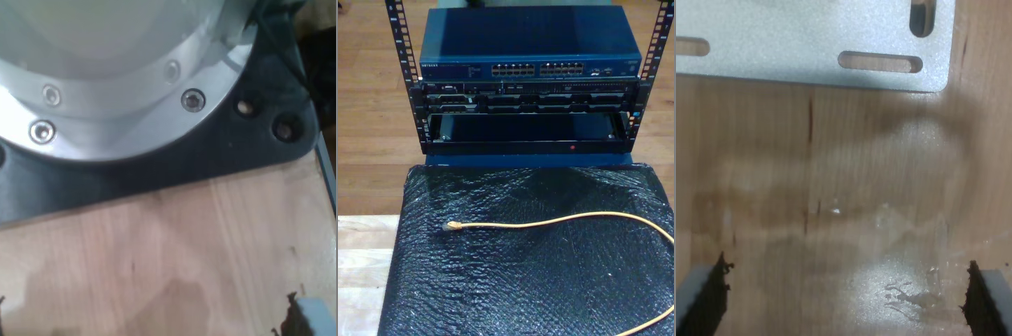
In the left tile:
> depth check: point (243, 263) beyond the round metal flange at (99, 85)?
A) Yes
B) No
A
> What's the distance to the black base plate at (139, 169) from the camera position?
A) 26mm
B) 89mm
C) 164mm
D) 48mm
C
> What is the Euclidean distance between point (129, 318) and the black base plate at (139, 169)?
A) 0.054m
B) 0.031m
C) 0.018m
A
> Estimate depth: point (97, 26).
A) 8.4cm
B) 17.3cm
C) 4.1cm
A
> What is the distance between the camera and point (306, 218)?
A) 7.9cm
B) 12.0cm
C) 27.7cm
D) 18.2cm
D
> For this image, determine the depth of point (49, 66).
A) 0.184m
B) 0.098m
B
